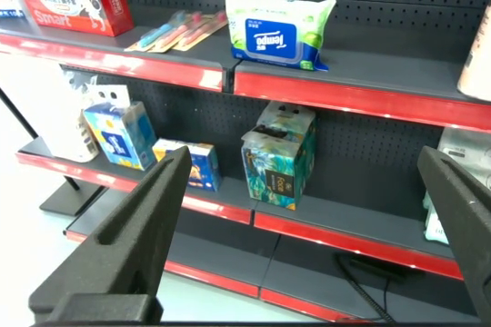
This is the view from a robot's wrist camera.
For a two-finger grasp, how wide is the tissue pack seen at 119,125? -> approx. 14.8 centimetres
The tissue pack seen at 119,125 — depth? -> approx. 74.6 centimetres
